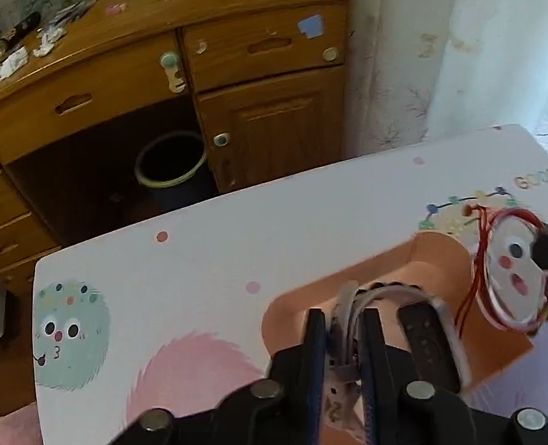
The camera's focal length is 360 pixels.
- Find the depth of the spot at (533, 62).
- Roughly 35.6 cm.
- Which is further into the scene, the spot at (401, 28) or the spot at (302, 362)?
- The spot at (401, 28) is the farther one.
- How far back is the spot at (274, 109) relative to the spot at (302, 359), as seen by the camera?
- Roughly 70.3 cm.
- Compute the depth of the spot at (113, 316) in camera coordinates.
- Depth: 31.3 cm.
